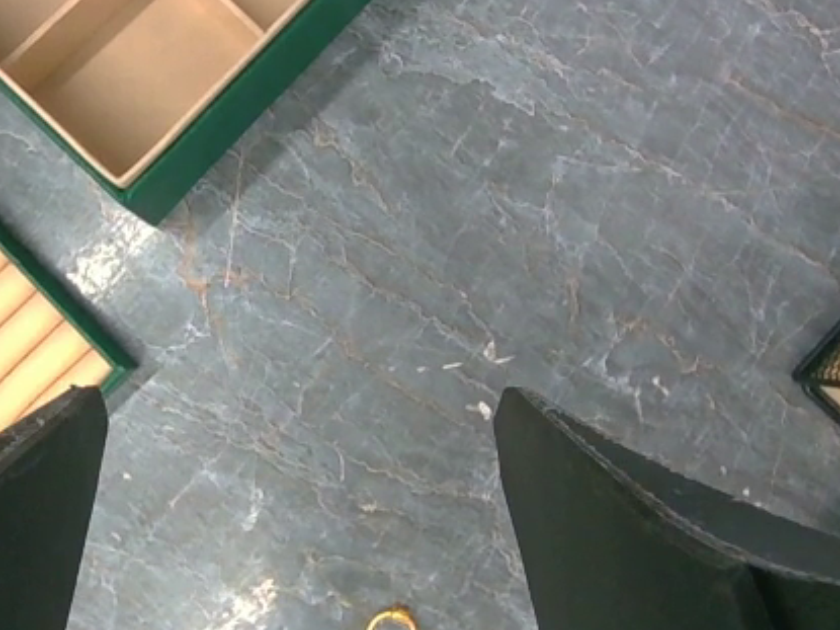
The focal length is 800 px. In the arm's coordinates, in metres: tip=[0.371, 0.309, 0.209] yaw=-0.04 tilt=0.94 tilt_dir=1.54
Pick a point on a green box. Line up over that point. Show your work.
Green box: at (146, 13)
Going straight down, the gripper lands at: (307, 379)
Gap right in the image: about -0.068 m
Gap up in the image: about 0.158 m
Image right, in the arm's axes = (cos(yaw), sin(yaw)) = (cos(-0.04), sin(-0.04)) = (0.999, -0.040)
Image up, in the arm's axes = (-sin(yaw), cos(yaw)) = (0.040, 0.999)
Move = gap right * image right + gap up * image up = -0.068 * (0.999, -0.040) + 0.158 * (0.040, 0.999) = (-0.062, 0.161) m
Goal = tip + move = (0.371, 0.309) + (-0.062, 0.161) = (0.309, 0.470) m
Length of the move = sqrt((-0.062)^2 + 0.161^2) = 0.173 m
Lined up before the move (within 0.02 m)? 0.173 >= 0.02, so no
